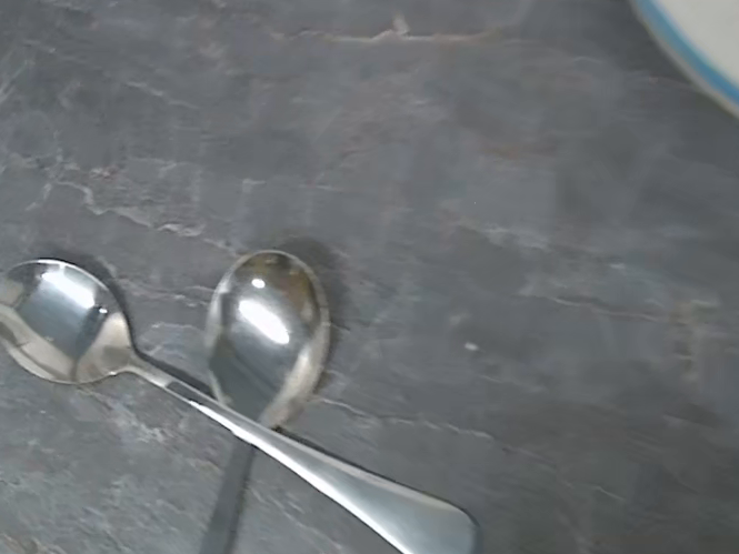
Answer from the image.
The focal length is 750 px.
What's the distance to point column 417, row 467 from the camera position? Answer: I'd say 213 millimetres.
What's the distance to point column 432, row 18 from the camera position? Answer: I'd say 267 millimetres.
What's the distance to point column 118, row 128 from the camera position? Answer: I'd say 264 millimetres.
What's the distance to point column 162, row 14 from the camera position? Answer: I'd say 279 millimetres.
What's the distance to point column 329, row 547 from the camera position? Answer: I'd say 207 millimetres.
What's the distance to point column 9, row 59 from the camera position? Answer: I'd say 279 millimetres.
